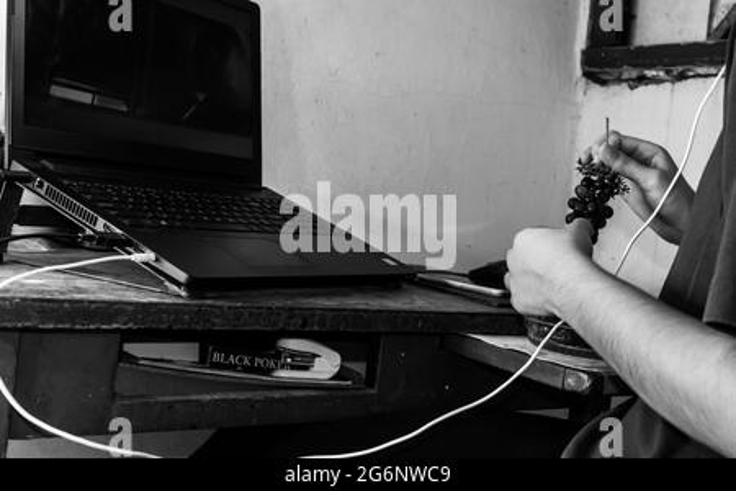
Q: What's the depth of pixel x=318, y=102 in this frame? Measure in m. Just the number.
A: 2.050
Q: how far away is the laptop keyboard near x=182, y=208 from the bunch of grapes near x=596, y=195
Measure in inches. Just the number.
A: 22.4
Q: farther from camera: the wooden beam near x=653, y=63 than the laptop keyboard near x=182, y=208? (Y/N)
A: Y
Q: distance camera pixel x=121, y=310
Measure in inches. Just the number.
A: 47.9
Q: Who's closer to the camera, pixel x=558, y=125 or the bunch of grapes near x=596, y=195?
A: bunch of grapes near x=596, y=195
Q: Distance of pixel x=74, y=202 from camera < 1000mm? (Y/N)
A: N
